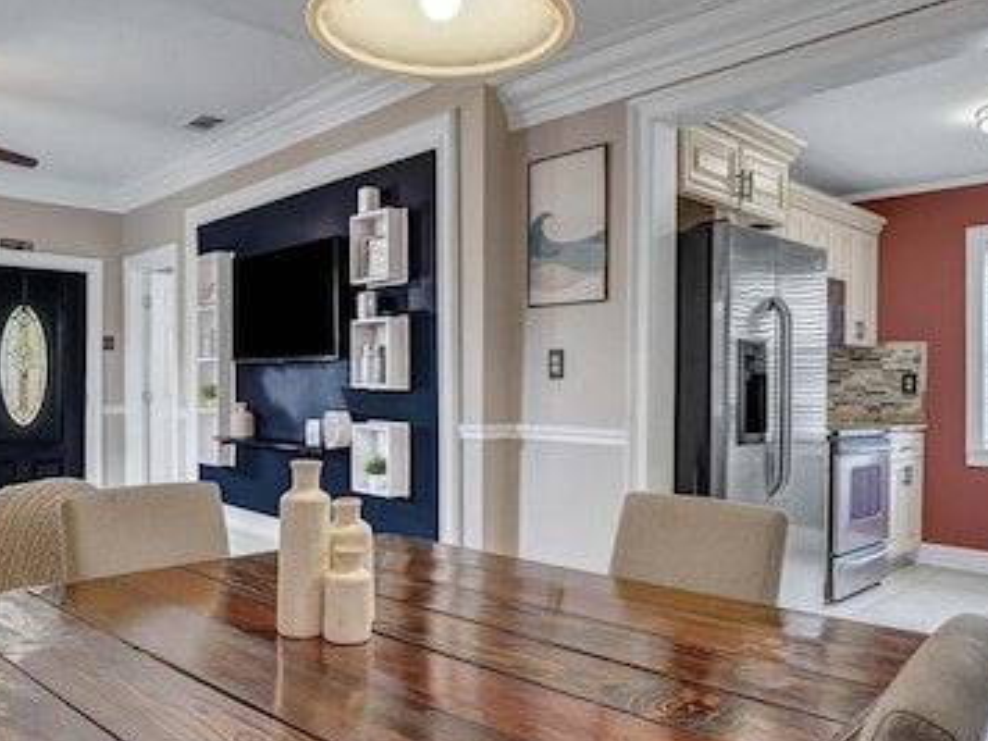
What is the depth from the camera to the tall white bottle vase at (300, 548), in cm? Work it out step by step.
Edges: (306, 458), (301, 639)
Actual size across the line of sight ≈ 29.7 cm
Size in pixels = sqrt((306 - 301)^2 + (639 - 458)^2) = 181 px
Focal length ≈ 800 px
Distance = focal length * actual size / size in pixels = 800 * 29.7 / 181 = 131.3 cm
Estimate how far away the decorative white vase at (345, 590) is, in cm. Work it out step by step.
Edges: (349, 533), (347, 645)
Actual size across the line of sight ≈ 18.1 cm
Size in pixels = sqrt((349 - 347)^2 + (645 - 533)^2) = 112 px
Distance = focal length * actual size / size in pixels = 800 * 18.1 / 112 = 129.3 cm
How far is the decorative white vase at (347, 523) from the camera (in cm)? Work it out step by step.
Edges: (335, 499), (372, 568)
Actual size across the line of sight ≈ 13.1 cm
Size in pixels = sqrt((372 - 335)^2 + (568 - 499)^2) = 78 px
Distance = focal length * actual size / size in pixels = 800 * 13.1 / 78 = 134.4 cm
